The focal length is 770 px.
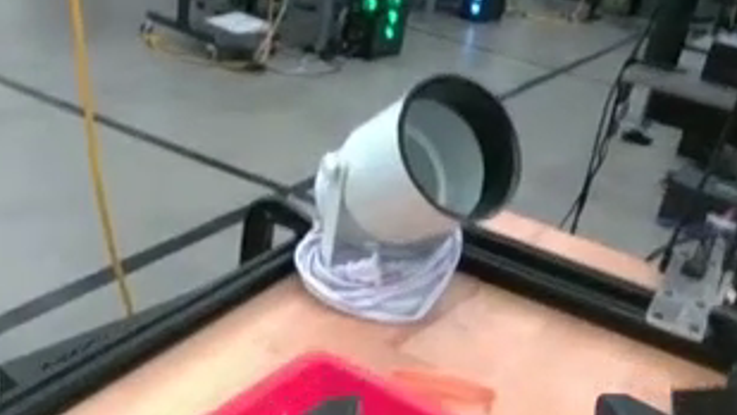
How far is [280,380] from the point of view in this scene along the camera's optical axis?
0.210 m

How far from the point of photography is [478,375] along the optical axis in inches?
22.24

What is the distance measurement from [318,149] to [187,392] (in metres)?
3.009

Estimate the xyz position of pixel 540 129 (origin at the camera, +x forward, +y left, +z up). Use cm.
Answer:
(410.5, -91.1, 40.3)

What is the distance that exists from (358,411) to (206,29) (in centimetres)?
457.0

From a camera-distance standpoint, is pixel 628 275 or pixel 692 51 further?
pixel 692 51

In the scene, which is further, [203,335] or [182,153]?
[182,153]

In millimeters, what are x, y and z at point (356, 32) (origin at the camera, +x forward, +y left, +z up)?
(5072, 69, 1105)

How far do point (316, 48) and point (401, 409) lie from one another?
4.848m

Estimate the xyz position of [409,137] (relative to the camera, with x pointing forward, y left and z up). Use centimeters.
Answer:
(60.8, -3.2, 5.3)

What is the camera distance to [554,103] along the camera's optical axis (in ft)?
15.336

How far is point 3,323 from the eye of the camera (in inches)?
77.92

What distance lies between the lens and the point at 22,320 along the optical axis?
6.574ft

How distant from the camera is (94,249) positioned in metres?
2.404

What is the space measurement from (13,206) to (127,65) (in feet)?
5.673

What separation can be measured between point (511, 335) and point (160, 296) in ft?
5.705

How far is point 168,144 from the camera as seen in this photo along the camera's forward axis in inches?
128.49

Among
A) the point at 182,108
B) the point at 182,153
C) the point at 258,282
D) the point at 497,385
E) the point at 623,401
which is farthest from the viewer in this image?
the point at 182,108

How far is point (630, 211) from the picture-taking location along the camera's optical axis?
10.280 feet

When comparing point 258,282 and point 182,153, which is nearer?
point 258,282

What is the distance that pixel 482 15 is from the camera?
242.19 inches

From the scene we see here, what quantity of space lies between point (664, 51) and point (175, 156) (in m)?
2.415

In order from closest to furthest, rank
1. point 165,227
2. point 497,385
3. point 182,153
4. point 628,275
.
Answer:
point 497,385 → point 628,275 → point 165,227 → point 182,153
